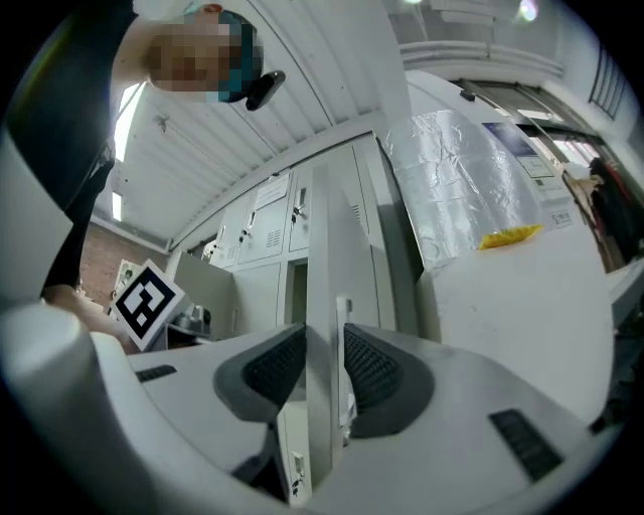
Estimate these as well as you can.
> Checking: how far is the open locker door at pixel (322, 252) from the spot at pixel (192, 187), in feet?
9.8
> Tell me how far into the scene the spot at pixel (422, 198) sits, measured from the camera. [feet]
1.2
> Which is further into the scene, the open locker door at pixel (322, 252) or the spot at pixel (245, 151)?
spot at pixel (245, 151)
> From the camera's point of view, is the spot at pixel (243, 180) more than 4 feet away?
Yes
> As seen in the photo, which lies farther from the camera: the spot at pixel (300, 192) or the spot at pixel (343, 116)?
spot at pixel (343, 116)
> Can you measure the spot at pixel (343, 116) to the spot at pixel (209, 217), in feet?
8.6
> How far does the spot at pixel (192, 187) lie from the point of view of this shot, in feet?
6.3
